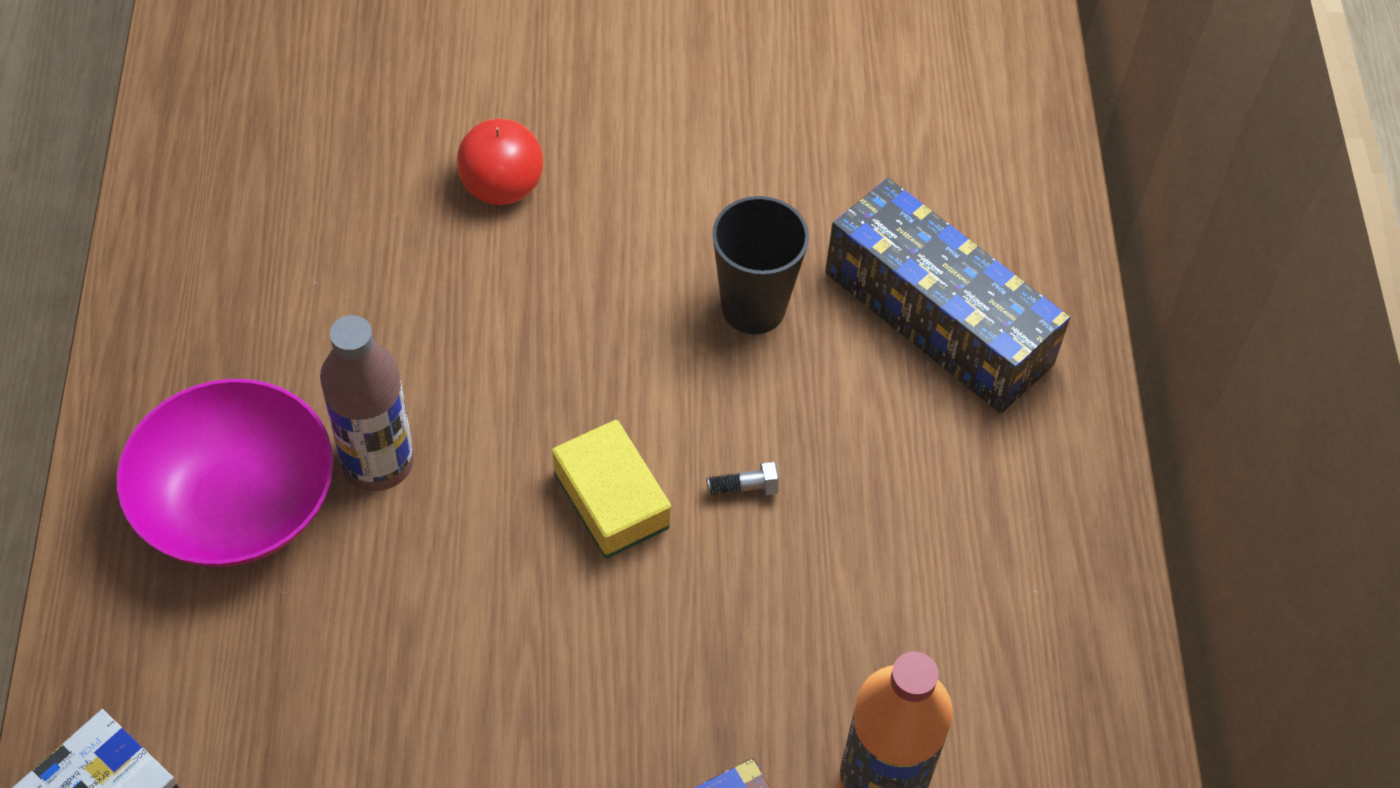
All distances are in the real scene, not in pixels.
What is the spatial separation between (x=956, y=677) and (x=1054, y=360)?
29.9 centimetres

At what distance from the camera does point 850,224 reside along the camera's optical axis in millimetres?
1632

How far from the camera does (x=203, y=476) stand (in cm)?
156.4

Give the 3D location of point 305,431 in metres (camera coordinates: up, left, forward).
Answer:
(-0.030, 0.312, 1.560)

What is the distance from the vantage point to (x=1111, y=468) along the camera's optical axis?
1.599 m

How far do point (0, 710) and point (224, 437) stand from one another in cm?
73.6

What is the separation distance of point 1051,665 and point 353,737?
0.528 meters

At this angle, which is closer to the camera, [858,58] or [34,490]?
[858,58]

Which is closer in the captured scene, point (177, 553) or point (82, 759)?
point (82, 759)

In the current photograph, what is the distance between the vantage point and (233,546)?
1.530m

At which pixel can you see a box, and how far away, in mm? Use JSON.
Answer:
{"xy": [945, 294], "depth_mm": 1597}

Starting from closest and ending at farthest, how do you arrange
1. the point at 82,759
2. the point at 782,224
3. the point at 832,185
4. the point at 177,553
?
the point at 82,759
the point at 177,553
the point at 782,224
the point at 832,185

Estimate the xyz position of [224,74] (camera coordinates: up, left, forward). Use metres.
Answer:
(0.290, 0.431, 1.790)

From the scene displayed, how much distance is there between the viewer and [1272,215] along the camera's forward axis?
1.368 metres

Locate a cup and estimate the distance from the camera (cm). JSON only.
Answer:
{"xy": [758, 247], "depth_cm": 164.8}

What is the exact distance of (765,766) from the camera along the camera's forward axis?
1.454m

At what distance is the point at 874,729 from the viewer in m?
1.318

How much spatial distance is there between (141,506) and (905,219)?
2.146 feet

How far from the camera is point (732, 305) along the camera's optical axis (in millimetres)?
1626
